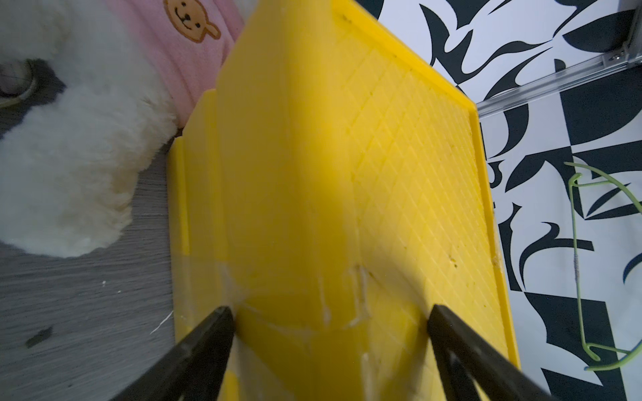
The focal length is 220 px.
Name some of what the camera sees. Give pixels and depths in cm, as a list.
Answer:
- white plush toy (69, 174): 13.1 cm

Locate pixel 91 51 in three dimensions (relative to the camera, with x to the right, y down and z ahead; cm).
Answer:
(-15.1, -8.4, 14.3)

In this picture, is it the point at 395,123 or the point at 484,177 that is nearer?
the point at 395,123

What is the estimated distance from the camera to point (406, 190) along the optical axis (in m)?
0.098

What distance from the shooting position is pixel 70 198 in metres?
0.130

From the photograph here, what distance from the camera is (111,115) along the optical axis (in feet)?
0.489

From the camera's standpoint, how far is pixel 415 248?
9.5 centimetres

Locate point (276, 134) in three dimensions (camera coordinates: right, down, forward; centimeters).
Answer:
(-1.6, -1.8, 7.2)

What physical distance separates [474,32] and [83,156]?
568 millimetres

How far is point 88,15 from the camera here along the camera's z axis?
13.8 cm

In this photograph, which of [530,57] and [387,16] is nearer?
[387,16]

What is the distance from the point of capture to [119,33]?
0.147m

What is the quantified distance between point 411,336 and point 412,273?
2.1 cm

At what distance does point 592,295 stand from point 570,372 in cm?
17.9

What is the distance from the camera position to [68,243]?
5.13 inches

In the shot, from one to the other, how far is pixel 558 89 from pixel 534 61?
0.392 ft

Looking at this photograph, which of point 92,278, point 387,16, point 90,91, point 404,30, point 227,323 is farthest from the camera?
point 404,30

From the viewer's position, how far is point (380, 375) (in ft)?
0.223
